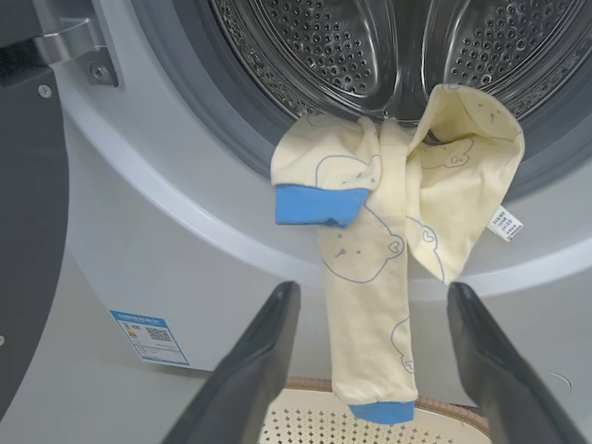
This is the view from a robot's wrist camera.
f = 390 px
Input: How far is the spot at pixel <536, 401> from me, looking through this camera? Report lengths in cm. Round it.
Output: ~7 cm
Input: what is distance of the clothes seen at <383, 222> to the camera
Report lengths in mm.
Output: ~275 mm
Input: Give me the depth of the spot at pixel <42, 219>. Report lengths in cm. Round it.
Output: ~26 cm
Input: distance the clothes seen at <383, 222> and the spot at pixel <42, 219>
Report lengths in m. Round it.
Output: ~0.21 m
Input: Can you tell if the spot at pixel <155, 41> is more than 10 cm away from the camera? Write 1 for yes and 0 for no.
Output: 1
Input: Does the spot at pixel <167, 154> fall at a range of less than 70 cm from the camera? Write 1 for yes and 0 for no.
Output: 1
